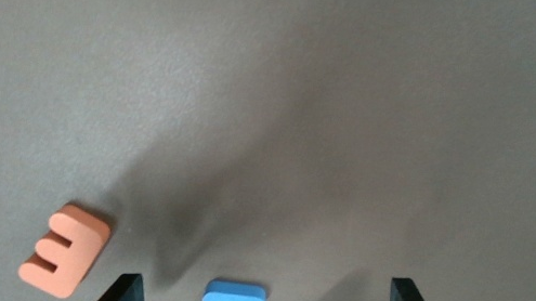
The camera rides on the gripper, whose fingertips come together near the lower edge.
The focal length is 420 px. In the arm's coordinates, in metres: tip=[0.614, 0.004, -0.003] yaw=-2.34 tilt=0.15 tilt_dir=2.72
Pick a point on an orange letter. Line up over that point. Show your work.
Orange letter: pixel (64, 248)
Going straight down, the gripper lands at: (267, 297)
Gap right in the picture ≈ -0.073 m
Gap up in the picture ≈ 0.027 m
Picture right, in the arm's axes = (cos(yaw), sin(yaw)) = (cos(-2.34), sin(-2.34)) = (-0.696, -0.718)
Picture up, in the arm's axes = (-sin(yaw), cos(yaw)) = (0.718, -0.696)
Move = gap right · picture right + gap up · picture up = -0.073 · (-0.696, -0.718) + 0.027 · (0.718, -0.696) = (0.070, 0.034) m
Target = tip + move = (0.614, 0.004) + (0.070, 0.034) = (0.684, 0.038) m
Length of the move = √(0.070² + 0.034²) = 0.078 m
Lined up already (within 0.02 m)? 0.078 ≥ 0.02, so no
